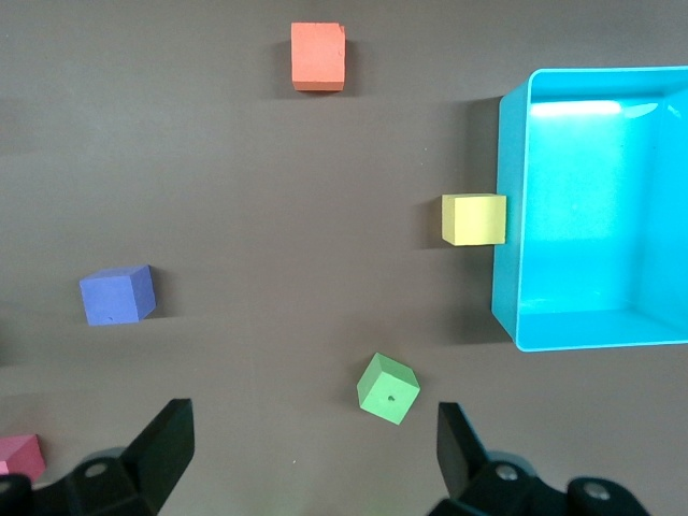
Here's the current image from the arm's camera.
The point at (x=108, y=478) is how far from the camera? About 10.2 cm
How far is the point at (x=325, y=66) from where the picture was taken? About 46.4 cm
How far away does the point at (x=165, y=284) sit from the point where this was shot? About 56.5 cm
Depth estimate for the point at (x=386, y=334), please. About 59.6 cm
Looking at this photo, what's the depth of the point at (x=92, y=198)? About 53.7 cm
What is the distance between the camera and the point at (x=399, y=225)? About 56.5 cm
